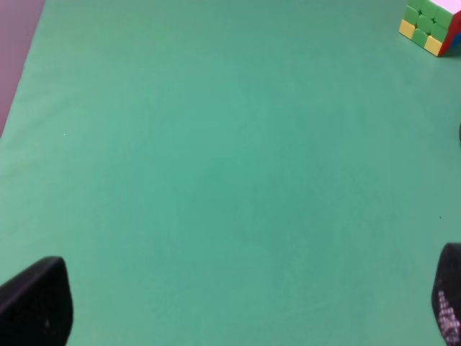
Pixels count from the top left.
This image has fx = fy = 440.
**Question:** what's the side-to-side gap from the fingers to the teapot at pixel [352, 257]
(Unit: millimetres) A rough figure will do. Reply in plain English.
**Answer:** I can't see the teapot here.

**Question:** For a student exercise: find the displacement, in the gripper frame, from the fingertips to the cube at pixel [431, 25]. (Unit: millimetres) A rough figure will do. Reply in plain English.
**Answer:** Estimate: 201 millimeters right, 40 millimeters up and 374 millimeters forward.

